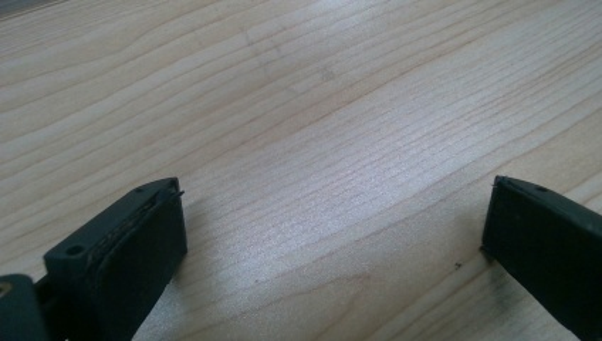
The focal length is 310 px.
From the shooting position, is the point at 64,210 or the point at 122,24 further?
the point at 122,24

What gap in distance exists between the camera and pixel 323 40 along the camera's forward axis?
0.423 ft

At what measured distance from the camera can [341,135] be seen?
0.11m

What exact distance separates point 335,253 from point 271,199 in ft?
0.09

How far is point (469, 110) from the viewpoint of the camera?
115 mm

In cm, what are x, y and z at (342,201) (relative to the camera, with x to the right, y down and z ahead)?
(1.4, 1.0, 10.2)

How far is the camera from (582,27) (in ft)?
0.42

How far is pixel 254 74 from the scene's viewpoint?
0.402 ft

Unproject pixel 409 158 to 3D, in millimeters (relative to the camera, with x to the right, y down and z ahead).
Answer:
(38, -4, 108)

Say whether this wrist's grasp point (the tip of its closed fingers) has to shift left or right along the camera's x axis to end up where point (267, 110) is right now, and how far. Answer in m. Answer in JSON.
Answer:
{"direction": "left", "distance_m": 0.022}

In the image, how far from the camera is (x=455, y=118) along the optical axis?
0.11 metres

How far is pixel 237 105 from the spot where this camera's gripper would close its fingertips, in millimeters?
47

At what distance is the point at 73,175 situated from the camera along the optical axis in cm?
10.7

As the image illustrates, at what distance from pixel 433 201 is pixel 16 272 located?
13.4 cm

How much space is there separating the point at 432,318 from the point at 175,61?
5.12 inches

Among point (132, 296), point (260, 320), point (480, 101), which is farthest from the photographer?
point (480, 101)

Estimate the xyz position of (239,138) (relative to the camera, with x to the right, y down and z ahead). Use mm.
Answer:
(-22, -12, 112)

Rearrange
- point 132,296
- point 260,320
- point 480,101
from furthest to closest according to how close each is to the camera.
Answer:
point 480,101 > point 260,320 > point 132,296

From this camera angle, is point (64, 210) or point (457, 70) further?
point (457, 70)

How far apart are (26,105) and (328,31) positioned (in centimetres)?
12.3

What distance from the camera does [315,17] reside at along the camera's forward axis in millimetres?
134

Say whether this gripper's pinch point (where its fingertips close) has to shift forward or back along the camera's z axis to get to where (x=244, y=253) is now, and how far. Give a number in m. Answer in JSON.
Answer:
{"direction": "back", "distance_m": 0.017}

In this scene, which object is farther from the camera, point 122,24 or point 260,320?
point 122,24

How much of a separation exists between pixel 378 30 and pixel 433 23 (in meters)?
0.03

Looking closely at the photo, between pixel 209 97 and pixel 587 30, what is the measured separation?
0.16m

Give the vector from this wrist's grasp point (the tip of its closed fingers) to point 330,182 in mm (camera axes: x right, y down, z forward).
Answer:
(0, -3, -9)

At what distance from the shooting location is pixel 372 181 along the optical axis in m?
0.10
